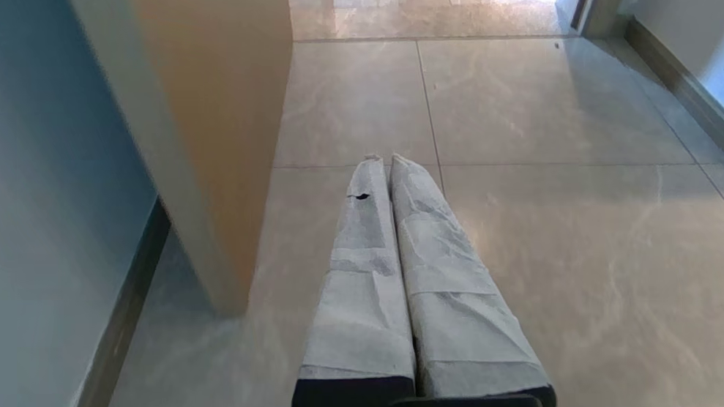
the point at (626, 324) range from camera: 86 cm
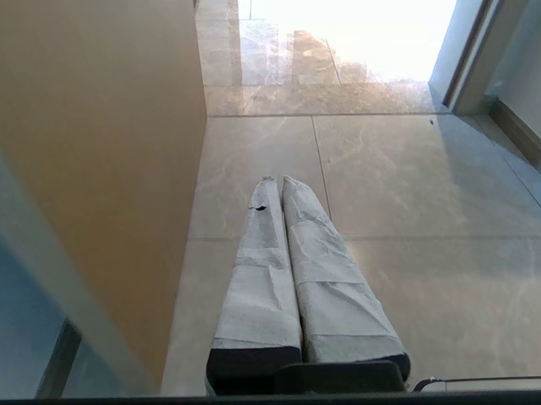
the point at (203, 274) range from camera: 91 cm
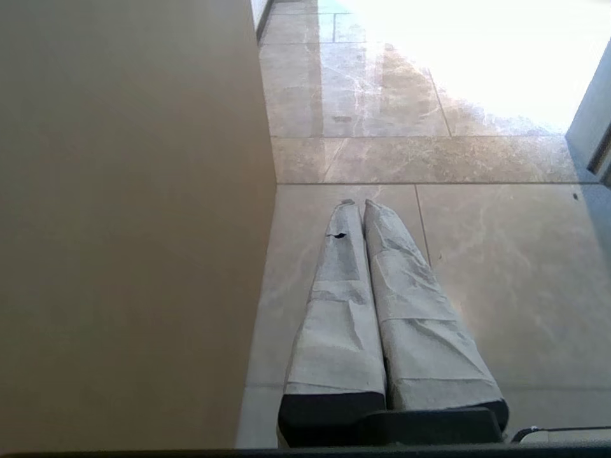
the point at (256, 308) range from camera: 91 cm
